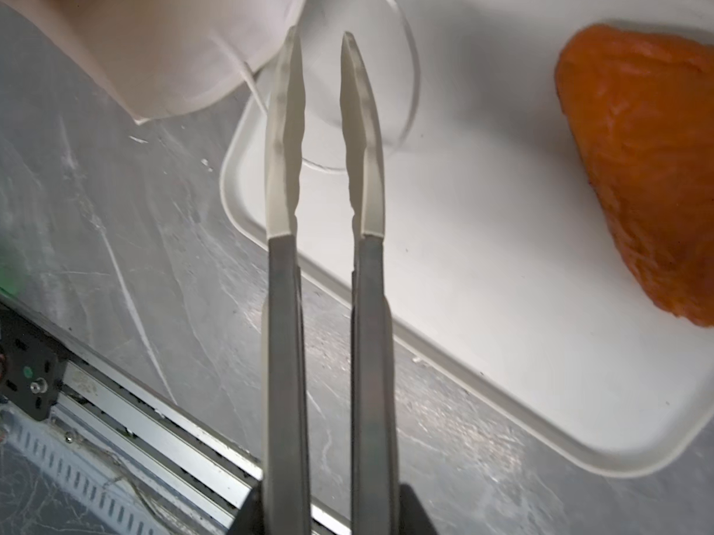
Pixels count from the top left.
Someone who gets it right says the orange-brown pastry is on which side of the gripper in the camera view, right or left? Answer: Right
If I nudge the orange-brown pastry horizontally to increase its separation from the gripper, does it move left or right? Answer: Right
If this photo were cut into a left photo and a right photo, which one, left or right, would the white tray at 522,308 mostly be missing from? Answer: Left
